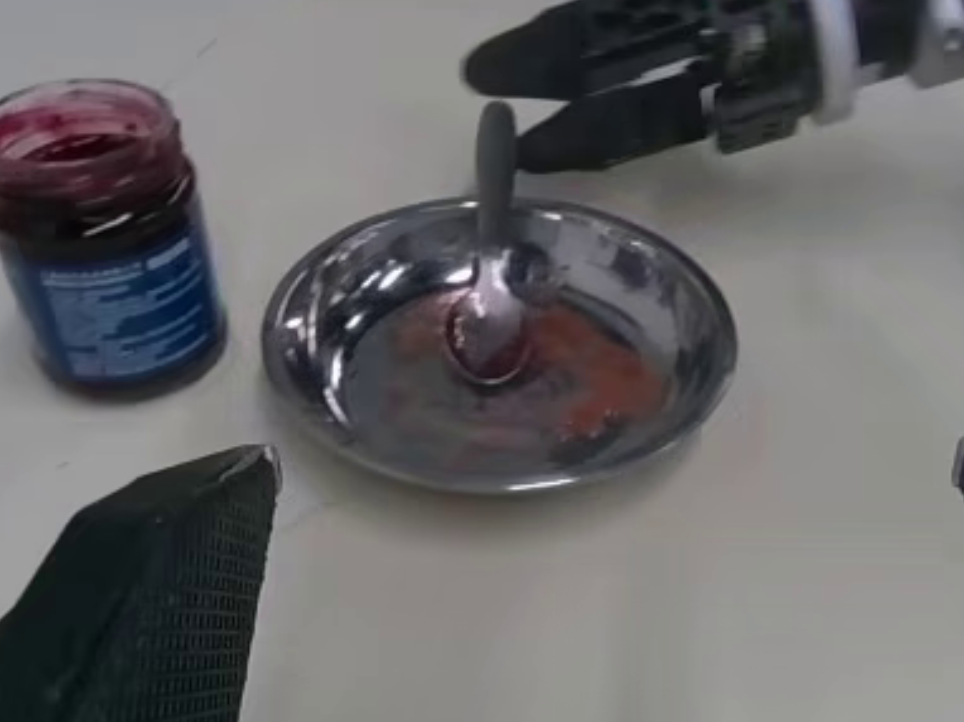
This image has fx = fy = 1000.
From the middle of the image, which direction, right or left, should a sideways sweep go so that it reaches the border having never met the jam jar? Right
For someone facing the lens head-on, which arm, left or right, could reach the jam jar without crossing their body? Right
